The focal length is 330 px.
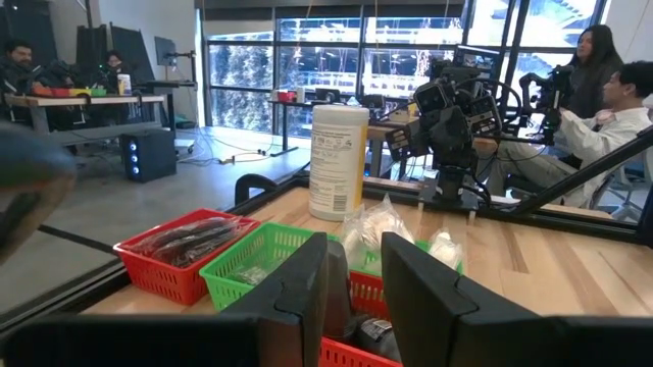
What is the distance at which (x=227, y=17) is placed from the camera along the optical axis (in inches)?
204.05

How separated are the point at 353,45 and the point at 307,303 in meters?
5.070

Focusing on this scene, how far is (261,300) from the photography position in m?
0.062

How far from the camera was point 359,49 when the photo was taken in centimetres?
467.6

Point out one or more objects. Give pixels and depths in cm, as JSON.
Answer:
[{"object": "table", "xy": [541, 260], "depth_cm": 53.5}]

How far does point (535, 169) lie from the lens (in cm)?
214.9

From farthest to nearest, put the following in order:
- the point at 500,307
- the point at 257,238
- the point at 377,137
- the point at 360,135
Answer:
the point at 377,137
the point at 360,135
the point at 257,238
the point at 500,307

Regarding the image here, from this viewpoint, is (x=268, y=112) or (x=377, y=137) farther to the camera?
(x=268, y=112)

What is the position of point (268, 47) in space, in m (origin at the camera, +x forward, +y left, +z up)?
(5.083, 0.921, 2.151)

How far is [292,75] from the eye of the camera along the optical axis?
507.6cm

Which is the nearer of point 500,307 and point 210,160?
point 500,307

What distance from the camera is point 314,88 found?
497.0 cm

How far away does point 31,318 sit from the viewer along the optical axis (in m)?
0.325

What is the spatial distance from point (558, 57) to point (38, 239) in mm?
5338

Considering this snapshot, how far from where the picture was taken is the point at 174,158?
3800 millimetres

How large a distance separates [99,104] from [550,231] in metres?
3.836

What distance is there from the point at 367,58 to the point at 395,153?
14.612 ft

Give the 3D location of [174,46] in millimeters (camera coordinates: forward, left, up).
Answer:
(4628, 2168, 1981)
